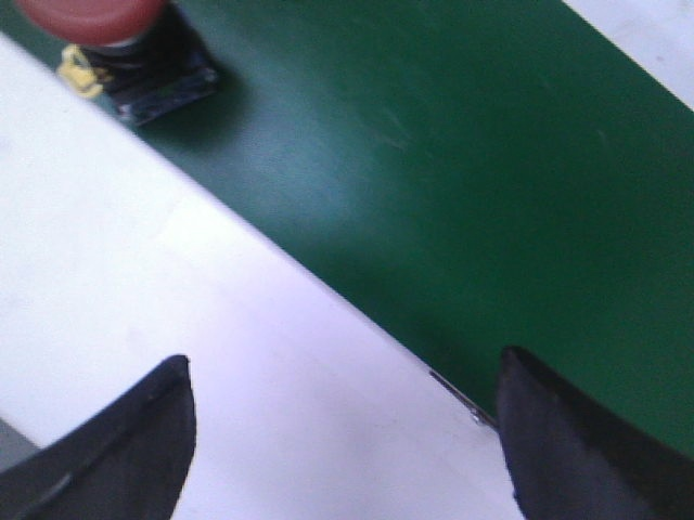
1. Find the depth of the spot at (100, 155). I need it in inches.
Looks like 10.5 in.
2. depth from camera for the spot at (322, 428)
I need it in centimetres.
Roughly 27.3 cm.
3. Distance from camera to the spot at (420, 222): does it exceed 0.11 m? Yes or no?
yes
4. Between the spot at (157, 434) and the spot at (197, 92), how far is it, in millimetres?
135 mm or so.
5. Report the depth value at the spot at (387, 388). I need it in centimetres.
Maybe 27.6 cm.
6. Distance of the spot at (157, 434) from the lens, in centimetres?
Looks like 9.3 cm.
